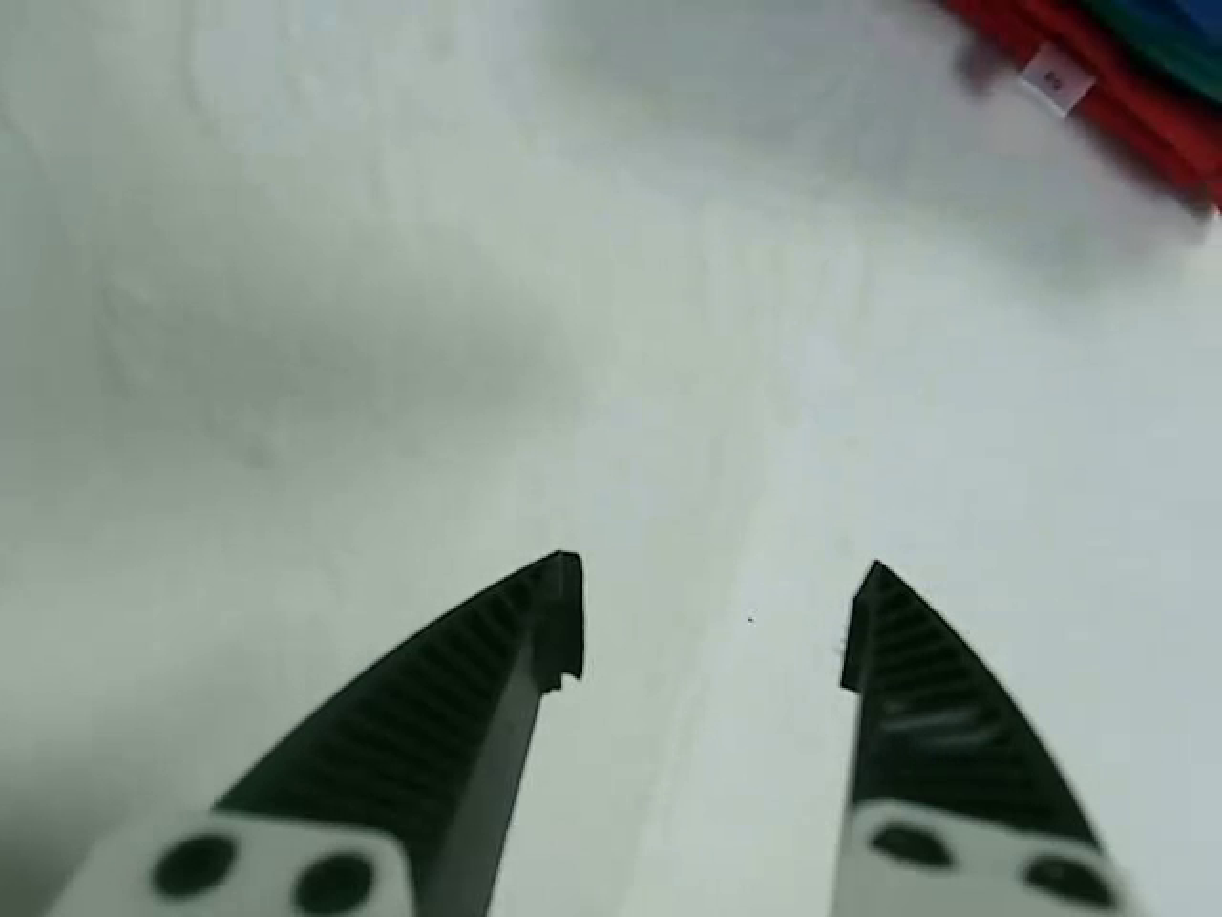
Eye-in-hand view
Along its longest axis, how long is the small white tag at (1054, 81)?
1.5 cm
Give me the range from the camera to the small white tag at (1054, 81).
19.4 cm
